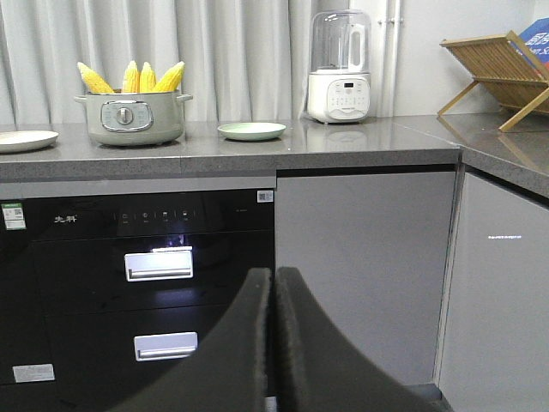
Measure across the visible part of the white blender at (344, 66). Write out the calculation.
True size ≈ 21.0 cm
Opposite edges: (310, 66), (368, 66)
Apparent size = 368 - 310 = 58 px
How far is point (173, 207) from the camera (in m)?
1.018
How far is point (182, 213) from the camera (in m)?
1.025
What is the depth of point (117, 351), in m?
1.120
